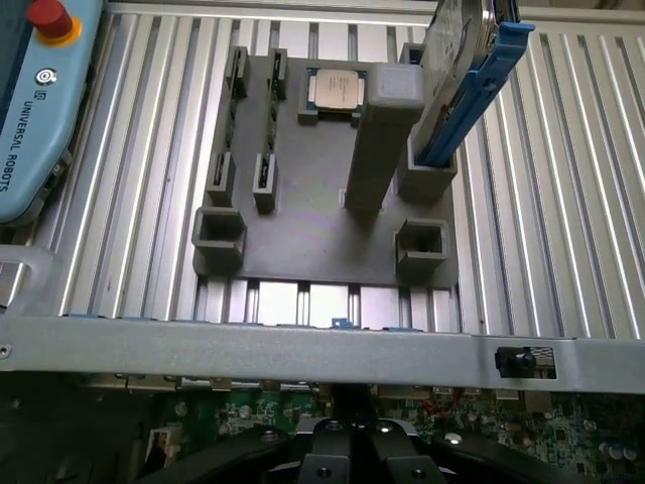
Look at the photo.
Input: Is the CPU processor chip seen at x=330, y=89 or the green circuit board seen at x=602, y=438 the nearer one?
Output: Closer: the green circuit board
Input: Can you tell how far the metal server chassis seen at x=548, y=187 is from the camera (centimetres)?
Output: Depth: 34.9 centimetres.
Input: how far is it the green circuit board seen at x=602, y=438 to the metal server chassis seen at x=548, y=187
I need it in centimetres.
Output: About 20.1 centimetres, straight-line.
